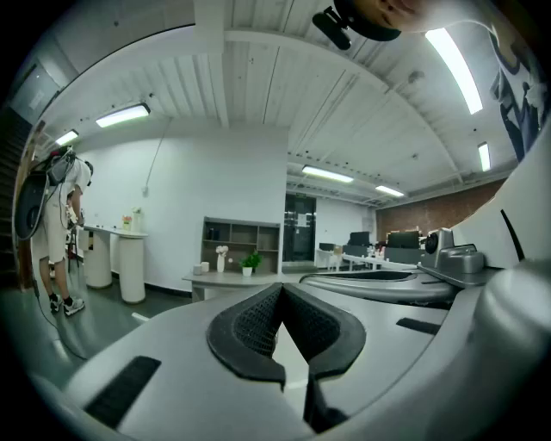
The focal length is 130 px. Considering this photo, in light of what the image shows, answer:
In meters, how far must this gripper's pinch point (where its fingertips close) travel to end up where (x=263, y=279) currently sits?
1.24

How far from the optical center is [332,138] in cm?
198.6

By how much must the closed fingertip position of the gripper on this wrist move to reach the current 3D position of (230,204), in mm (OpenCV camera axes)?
(-598, -239, 1425)

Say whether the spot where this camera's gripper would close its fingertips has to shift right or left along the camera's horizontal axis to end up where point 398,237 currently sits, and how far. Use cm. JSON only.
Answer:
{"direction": "right", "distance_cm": 207.7}

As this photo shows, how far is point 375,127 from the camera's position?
1511 mm

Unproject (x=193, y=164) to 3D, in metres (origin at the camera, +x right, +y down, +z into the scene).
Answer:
(-1.136, -0.732, 1.480)

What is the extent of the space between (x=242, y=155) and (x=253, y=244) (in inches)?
47.19

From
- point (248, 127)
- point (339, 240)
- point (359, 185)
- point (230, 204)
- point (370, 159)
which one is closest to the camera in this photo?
point (230, 204)

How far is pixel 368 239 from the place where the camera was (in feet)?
8.08

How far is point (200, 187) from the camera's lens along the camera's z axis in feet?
4.83

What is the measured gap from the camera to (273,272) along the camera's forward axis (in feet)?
4.83

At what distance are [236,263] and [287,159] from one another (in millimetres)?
2265

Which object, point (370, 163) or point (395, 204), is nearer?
point (370, 163)

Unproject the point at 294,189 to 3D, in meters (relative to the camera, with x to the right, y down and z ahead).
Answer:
(0.506, -0.962, 4.114)

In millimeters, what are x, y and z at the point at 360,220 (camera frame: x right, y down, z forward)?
(3468, 55, 4972)

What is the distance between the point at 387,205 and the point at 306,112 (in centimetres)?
487.6

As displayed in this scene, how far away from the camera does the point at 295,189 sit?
4.16m

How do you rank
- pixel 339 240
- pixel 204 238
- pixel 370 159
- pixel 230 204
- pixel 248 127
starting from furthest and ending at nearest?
1. pixel 339 240
2. pixel 370 159
3. pixel 248 127
4. pixel 230 204
5. pixel 204 238

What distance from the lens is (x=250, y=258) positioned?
128.0cm

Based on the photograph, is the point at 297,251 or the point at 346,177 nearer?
the point at 346,177

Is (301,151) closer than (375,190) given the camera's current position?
Yes

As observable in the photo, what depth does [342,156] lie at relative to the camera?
8.059 ft

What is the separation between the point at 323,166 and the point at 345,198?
2378 millimetres

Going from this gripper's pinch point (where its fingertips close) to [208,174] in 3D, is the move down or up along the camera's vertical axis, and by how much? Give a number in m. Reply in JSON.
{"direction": "up", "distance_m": 0.640}

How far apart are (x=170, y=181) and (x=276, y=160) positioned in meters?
1.49

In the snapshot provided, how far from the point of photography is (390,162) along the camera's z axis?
223.9cm

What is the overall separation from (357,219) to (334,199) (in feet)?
4.49
